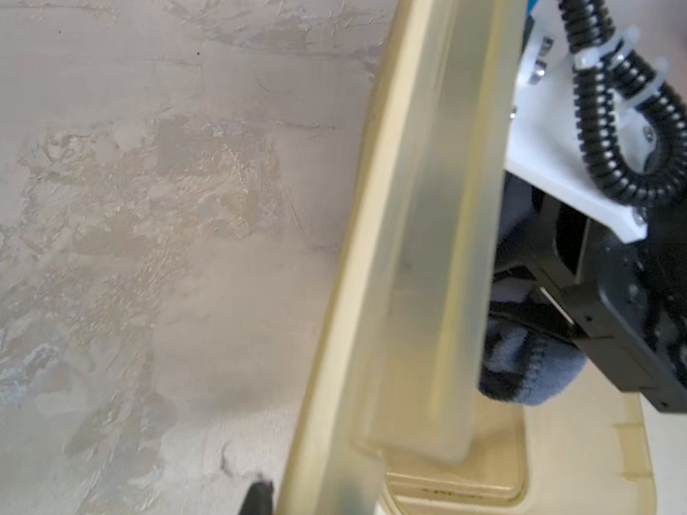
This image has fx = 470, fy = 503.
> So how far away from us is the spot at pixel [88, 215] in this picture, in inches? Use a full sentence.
The camera sees the spot at pixel [88, 215] at a depth of 9.7 inches.
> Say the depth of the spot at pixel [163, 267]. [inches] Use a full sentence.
The distance from the camera to the spot at pixel [163, 267] is 9.7 inches.
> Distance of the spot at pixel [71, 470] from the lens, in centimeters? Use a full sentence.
The z-distance from the camera to the spot at pixel [71, 470] is 20.4 centimeters.
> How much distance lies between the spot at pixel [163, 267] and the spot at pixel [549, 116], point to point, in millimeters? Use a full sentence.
As the crow flies, the spot at pixel [163, 267] to the spot at pixel [549, 116] is 194 millimeters.
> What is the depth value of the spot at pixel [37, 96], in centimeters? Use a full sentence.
The distance from the camera to the spot at pixel [37, 96] is 26.2 centimeters.
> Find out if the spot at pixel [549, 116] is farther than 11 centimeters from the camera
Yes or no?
Yes.
